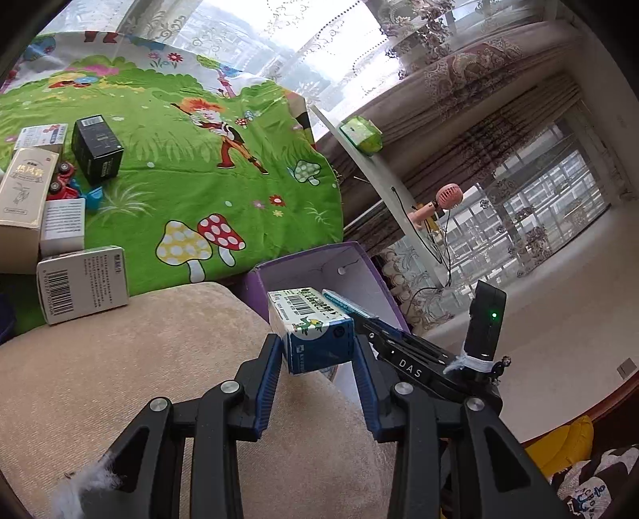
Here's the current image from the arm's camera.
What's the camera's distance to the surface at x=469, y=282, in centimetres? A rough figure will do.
166 centimetres
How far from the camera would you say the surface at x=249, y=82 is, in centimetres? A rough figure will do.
49 centimetres
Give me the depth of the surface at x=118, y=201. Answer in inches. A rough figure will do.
7 inches
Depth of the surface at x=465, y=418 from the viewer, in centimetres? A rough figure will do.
6 centimetres
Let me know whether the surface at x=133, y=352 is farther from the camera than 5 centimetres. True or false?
True
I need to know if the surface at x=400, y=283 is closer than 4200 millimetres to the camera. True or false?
True
